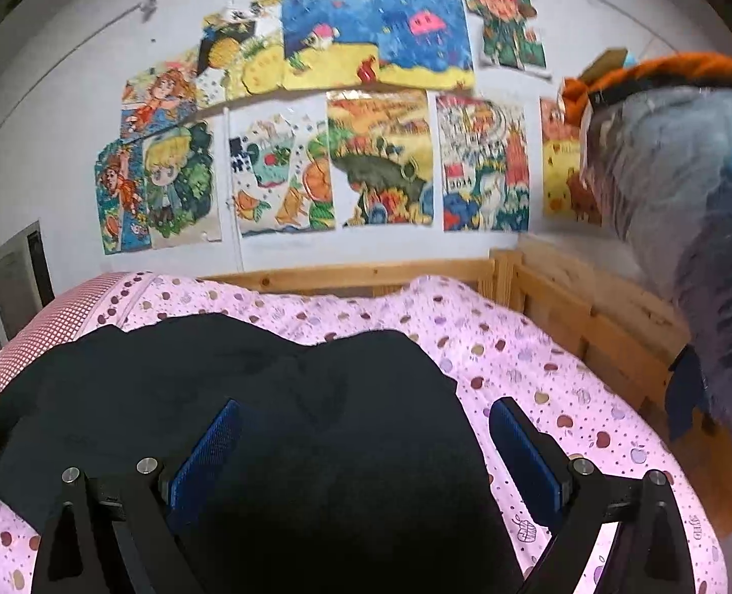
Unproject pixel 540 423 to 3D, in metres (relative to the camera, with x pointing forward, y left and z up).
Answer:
(0.247, -0.168, -0.119)

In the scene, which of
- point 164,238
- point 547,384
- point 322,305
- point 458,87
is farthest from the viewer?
point 164,238

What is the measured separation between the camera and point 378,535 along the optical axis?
4.72 inches

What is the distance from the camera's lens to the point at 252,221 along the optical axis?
772mm

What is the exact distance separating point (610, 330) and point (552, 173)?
0.554 m

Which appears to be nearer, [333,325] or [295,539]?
[295,539]

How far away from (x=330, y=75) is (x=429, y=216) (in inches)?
17.88

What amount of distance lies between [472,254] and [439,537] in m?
0.769

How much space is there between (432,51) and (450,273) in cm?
60.6

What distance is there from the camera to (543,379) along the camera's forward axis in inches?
11.81

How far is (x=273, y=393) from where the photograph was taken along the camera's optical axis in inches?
8.57

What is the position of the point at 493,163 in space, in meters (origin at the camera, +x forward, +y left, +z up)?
(0.724, -0.338, 0.356)

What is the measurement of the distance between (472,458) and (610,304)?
421mm

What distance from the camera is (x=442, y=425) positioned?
19.4 cm

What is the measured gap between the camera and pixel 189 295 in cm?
51.5

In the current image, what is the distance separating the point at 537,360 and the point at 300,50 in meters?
0.856

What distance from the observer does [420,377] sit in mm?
249

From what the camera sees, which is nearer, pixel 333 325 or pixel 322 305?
pixel 333 325

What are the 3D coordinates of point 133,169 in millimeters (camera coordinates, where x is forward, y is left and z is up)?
(698, 707, 401)

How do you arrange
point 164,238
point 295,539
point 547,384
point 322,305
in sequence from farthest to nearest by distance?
1. point 164,238
2. point 322,305
3. point 547,384
4. point 295,539

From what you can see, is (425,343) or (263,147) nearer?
(425,343)

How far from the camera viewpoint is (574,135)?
0.681 meters

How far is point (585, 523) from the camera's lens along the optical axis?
0.137ft
